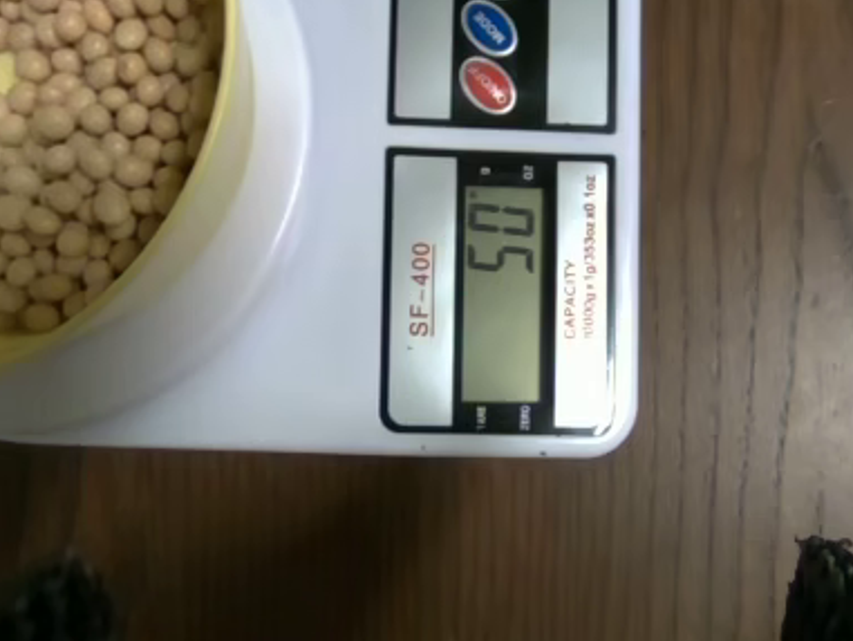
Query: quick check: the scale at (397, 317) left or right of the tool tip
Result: left
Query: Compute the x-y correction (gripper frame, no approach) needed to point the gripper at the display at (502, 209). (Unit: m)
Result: right 0.013 / up 0.022
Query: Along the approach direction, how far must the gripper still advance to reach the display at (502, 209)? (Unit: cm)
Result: 10.1
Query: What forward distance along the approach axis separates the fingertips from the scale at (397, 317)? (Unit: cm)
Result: 8.8
